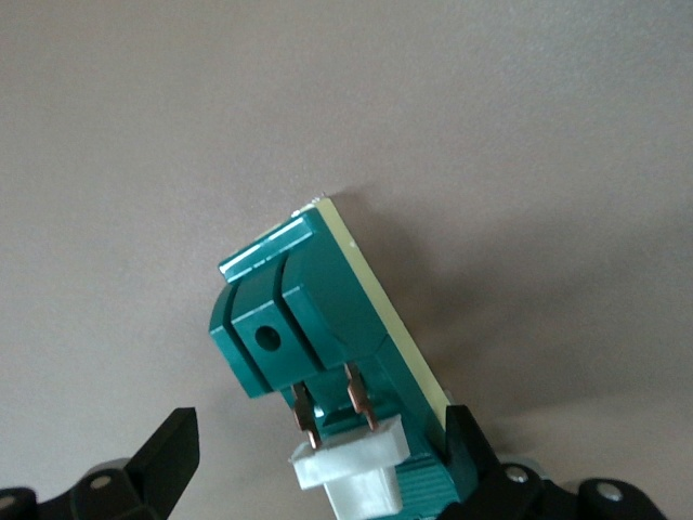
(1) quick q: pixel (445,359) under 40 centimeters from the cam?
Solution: Yes
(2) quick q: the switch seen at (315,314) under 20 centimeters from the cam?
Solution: Yes
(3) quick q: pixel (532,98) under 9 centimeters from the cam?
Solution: No
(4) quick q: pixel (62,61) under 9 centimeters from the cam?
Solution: No
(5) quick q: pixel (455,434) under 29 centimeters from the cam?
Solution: Yes
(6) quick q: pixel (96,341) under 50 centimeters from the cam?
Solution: Yes
